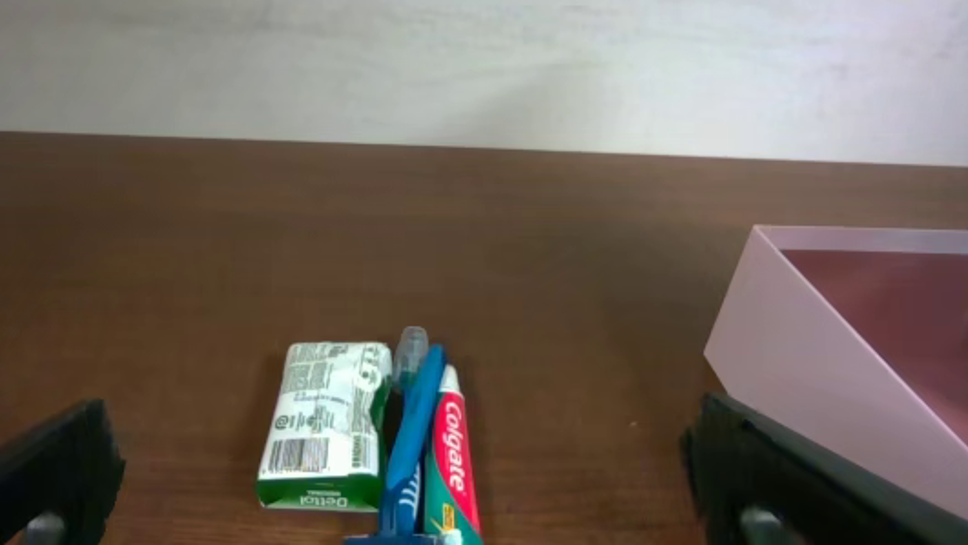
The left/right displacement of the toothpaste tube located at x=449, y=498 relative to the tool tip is 17 mm right.
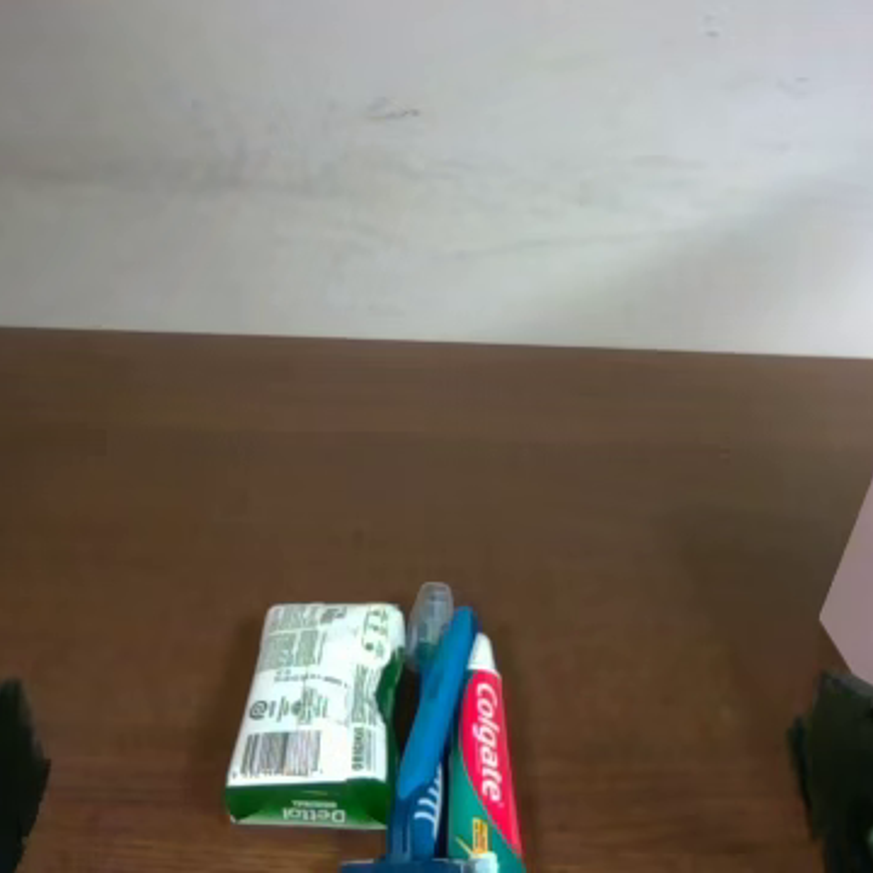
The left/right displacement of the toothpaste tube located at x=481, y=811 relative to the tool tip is 17 mm right.
